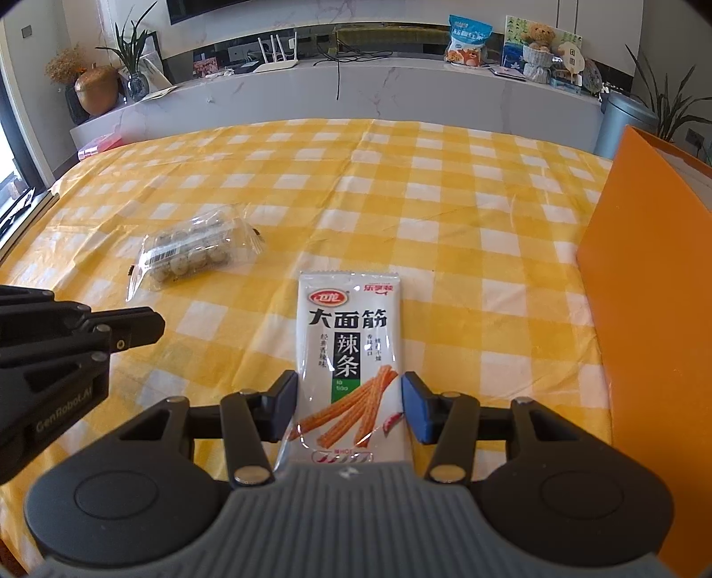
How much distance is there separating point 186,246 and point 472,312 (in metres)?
0.202

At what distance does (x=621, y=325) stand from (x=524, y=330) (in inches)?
2.48

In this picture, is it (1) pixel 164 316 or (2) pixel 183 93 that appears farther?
(2) pixel 183 93

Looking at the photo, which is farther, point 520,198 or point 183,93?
point 183,93

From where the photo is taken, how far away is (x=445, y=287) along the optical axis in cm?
20.6

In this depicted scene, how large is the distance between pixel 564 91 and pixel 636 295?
1.438 meters

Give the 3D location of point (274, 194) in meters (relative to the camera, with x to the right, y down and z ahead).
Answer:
(-0.070, -0.097, 0.289)

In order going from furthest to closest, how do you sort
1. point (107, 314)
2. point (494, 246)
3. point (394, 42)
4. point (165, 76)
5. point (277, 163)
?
point (165, 76) > point (394, 42) > point (277, 163) > point (494, 246) > point (107, 314)

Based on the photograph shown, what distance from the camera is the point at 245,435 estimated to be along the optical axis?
7.1 centimetres

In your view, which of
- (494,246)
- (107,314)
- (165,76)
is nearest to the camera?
(107,314)

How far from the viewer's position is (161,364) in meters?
0.181

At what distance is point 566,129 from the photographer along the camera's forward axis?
3.532ft

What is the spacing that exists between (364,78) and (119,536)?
147.6cm

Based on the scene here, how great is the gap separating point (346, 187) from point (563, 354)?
220 millimetres

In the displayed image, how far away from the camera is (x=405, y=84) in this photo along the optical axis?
114.7 centimetres

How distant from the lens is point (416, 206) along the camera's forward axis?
0.262 metres

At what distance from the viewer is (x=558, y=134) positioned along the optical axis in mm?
1110

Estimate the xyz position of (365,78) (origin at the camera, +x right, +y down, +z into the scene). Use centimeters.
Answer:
(6.0, -91.4, 115.4)

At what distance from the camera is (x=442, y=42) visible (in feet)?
3.778

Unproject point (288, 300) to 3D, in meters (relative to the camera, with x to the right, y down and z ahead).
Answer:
(-0.039, 0.000, 0.208)

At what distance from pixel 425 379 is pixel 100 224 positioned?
0.375 m

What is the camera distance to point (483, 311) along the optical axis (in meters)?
0.192

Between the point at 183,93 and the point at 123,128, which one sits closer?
the point at 183,93
